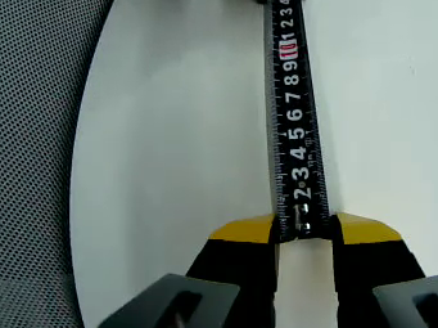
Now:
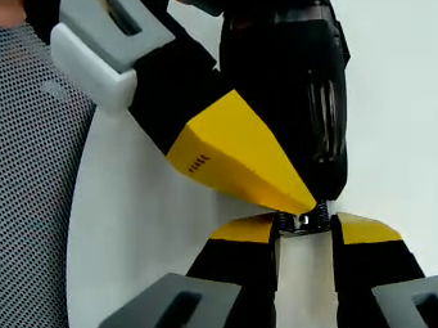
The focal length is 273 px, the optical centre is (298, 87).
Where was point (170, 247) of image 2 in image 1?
[184, 44]
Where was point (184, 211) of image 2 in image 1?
[198, 19]
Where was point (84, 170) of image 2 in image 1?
[114, 17]
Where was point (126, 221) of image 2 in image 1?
[150, 37]
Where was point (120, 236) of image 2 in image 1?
[142, 48]
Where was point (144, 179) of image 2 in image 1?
[168, 7]
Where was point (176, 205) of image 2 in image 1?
[192, 16]
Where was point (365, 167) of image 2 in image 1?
out of view
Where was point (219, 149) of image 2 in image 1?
out of view
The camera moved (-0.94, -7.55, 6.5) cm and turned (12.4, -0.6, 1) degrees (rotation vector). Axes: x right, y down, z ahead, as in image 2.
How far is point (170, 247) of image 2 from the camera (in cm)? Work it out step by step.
In image 1: (184, 44)
Lens distortion: too large to triangulate
Estimated depth: about 11.6 cm
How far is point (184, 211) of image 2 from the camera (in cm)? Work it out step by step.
In image 1: (198, 19)
Lens distortion: too large to triangulate
Estimated depth: about 12.9 cm
